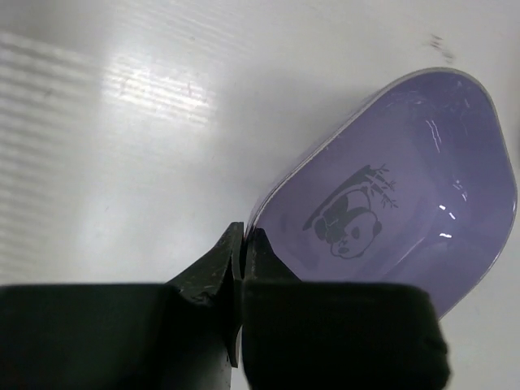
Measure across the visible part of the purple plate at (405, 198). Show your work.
Real span ≈ 11.9 cm
Edge pixels: (338, 131), (480, 279)
Span in pixels = √((480 - 338)² + (279 - 131)²) = 205 px
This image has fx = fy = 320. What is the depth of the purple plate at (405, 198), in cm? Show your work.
Depth = focal length × real span / span in pixels = 320 × 11.9 / 205 = 18.6 cm
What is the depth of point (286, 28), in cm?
21.5
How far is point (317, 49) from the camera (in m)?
0.220
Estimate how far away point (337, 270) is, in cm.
18.9
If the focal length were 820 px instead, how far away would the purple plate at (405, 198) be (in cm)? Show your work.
Depth = focal length × real span / span in pixels = 820 × 11.9 / 205 = 47.6 cm
